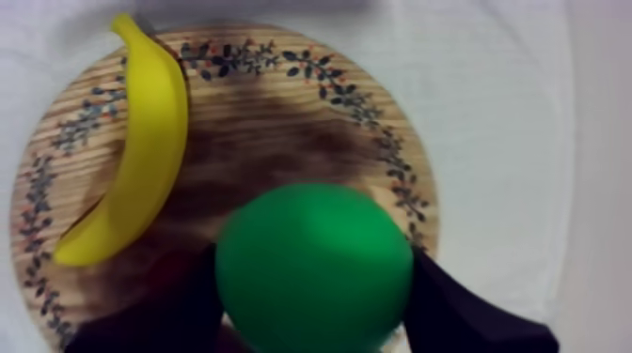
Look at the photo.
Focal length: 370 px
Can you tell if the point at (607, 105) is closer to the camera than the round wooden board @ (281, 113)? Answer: No
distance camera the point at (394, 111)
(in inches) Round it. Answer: ~9 in
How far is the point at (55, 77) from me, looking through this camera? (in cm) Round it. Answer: ~16 cm
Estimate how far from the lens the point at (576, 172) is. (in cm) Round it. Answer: ~33 cm
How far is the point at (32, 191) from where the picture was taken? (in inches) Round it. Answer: ~7 in
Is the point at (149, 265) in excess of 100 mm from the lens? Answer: Yes
